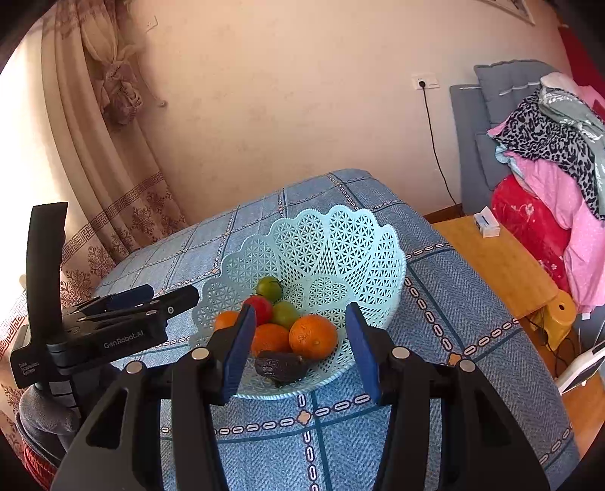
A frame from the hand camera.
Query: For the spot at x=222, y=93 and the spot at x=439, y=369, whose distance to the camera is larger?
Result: spot at x=222, y=93
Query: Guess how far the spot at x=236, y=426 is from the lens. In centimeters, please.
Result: 15.6
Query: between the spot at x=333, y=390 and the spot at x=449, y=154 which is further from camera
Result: spot at x=449, y=154
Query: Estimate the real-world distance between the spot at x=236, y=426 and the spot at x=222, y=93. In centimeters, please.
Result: 125.1
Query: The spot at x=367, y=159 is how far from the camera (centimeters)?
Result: 116.4
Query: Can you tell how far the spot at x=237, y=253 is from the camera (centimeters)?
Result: 28.9
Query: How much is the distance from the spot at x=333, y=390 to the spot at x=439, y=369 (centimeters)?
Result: 11.3
